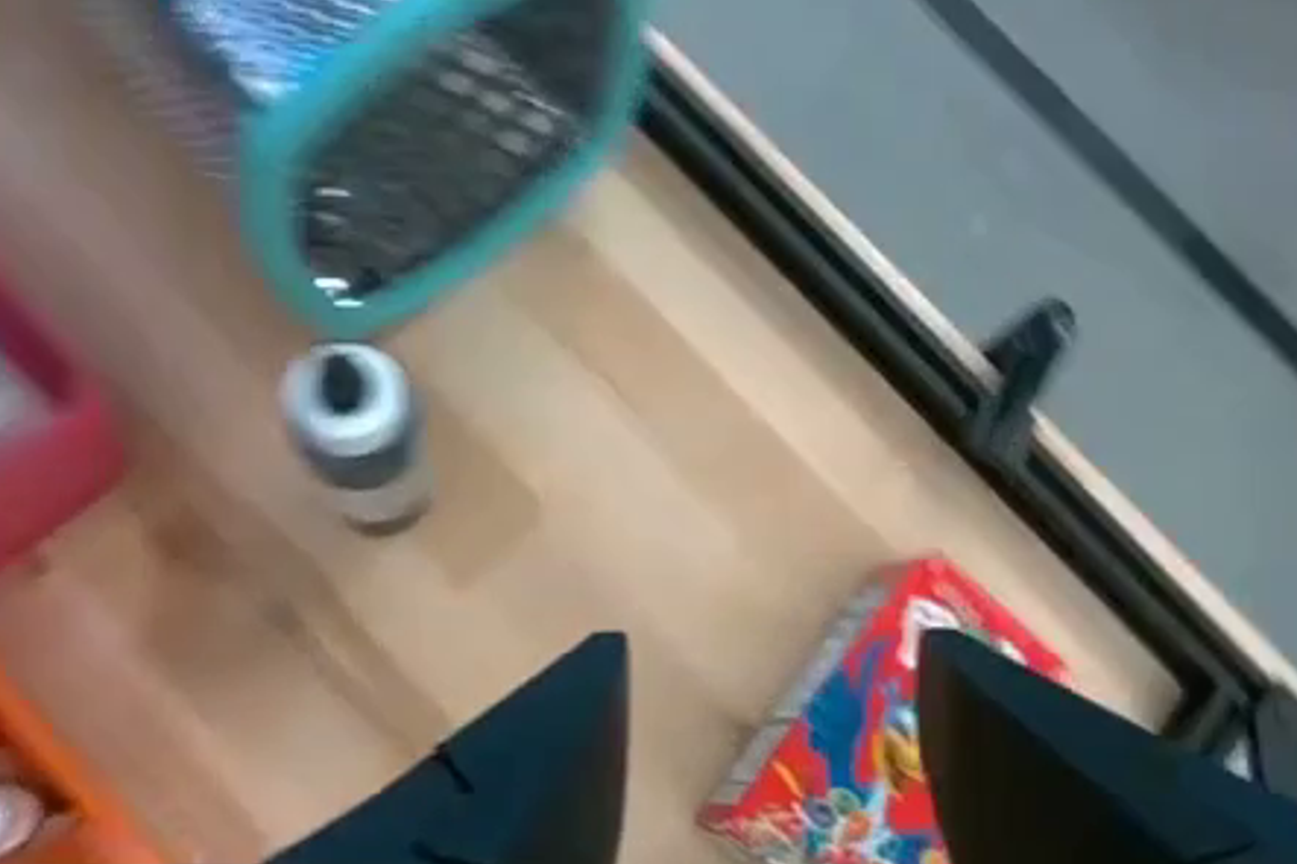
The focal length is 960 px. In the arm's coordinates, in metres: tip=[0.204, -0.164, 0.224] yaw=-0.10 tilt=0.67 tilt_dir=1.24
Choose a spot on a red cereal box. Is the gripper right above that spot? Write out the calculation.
Red cereal box: at (815, 803)
Going straight down, the gripper lands at: (614, 762)
Gap right in the picture ≈ 0.061 m
Gap up in the picture ≈ -0.014 m
Picture right, in the arm's axes = (cos(yaw), sin(yaw)) = (cos(-0.10), sin(-0.10)) = (0.995, -0.100)
Picture up, in the arm's axes = (-sin(yaw), cos(yaw)) = (0.100, 0.995)
Move = gap right × picture right + gap up × picture up = 0.061 × (0.995, -0.100) + (-0.014) × (0.100, 0.995) = (0.059, -0.020) m
Goal = tip + move = (0.204, -0.164) + (0.059, -0.020) = (0.263, -0.184) m
Length of the move = √(0.059² + (-0.020)²) = 0.062 m
Lined up (within 0.02 m)? 0.062 ≥ 0.02, so no
